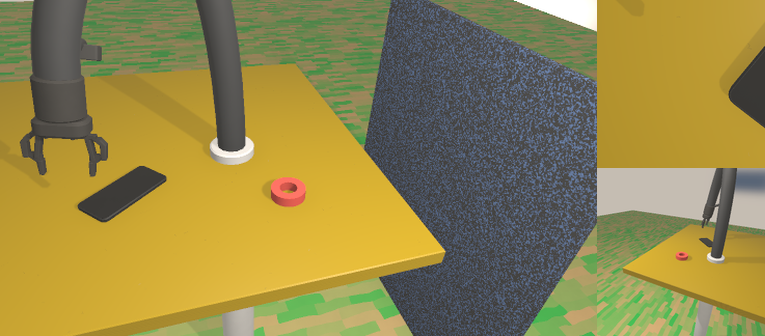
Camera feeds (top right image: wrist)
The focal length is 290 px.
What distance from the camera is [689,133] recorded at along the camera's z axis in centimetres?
26.4

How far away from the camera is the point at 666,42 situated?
0.243 metres

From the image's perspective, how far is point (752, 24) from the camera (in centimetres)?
21.7

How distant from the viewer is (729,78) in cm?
23.6

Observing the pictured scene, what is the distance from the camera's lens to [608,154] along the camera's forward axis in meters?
0.298
